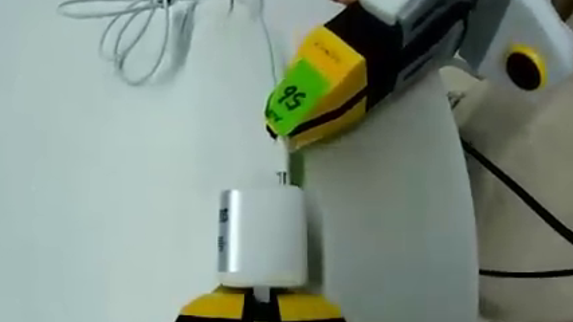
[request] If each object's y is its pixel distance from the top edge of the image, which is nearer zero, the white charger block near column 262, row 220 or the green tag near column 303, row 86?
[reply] the green tag
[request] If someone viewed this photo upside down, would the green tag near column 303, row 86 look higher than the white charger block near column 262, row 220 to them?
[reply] no
